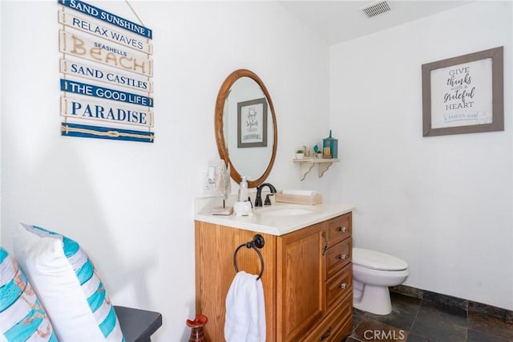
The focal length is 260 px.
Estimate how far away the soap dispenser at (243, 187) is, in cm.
157.0
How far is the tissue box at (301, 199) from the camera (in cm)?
193.7
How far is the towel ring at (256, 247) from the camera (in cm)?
122.6
